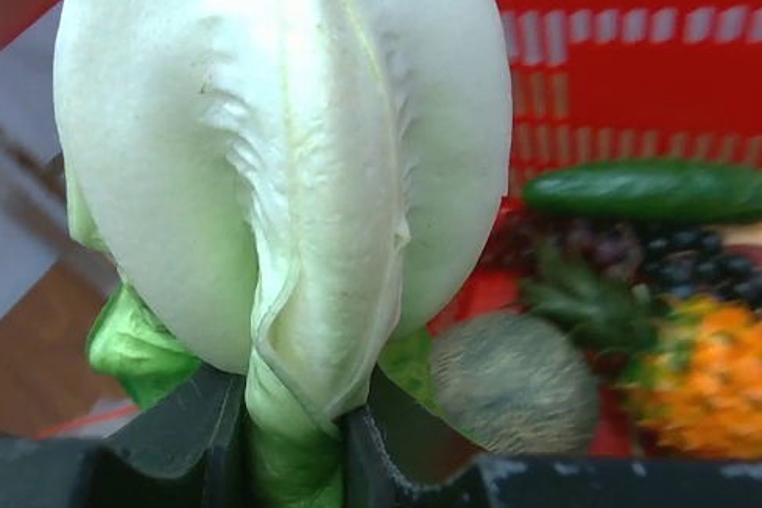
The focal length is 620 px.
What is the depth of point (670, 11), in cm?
35.5
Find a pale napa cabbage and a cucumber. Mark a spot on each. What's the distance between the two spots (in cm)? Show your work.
Pale napa cabbage: at (281, 112), depth ≈ 7.5 cm
Cucumber: at (655, 189), depth ≈ 42.2 cm
Difference across the image ≈ 25.1 cm
Depth difference = 42.2 - 7.5 = 34.7 cm
Total distance = √(difference across the image² + depth difference²) = √(25.1² + 34.7²) = 42.8 cm
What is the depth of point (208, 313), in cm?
9.4
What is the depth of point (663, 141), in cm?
43.2
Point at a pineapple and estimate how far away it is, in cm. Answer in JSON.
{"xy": [717, 377], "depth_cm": 34.8}
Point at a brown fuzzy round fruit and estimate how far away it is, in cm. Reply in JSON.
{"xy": [515, 382], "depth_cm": 36.2}
